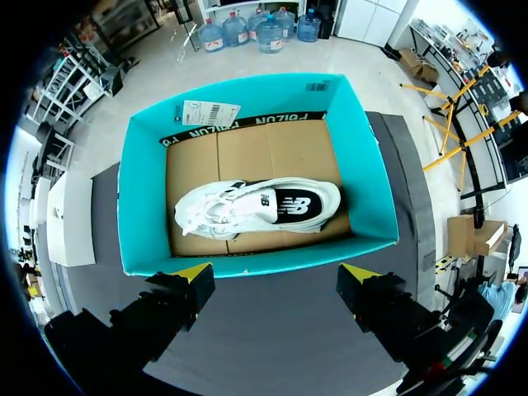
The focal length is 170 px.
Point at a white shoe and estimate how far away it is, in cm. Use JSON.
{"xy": [251, 208], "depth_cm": 25.0}
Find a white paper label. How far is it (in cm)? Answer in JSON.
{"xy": [206, 112], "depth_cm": 28.0}
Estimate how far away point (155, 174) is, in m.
0.30
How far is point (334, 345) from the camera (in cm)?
29.8
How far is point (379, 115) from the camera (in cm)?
38.4
